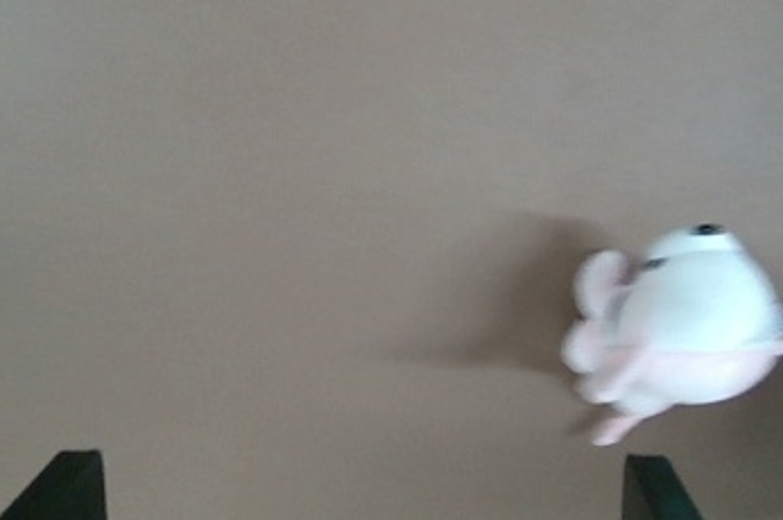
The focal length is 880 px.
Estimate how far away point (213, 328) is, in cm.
63.0
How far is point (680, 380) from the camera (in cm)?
53.9
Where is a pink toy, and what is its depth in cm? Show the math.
Location: (691, 328)
Edges: (660, 241), (721, 399)
Apparent size = √((721 - 660)² + (399 - 241)²) = 169 px
True size ≈ 10.4 cm
Distance from the camera = focal length · true size / apparent size = 880 · 10.4 / 169 = 54.2 cm
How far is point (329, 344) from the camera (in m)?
0.646
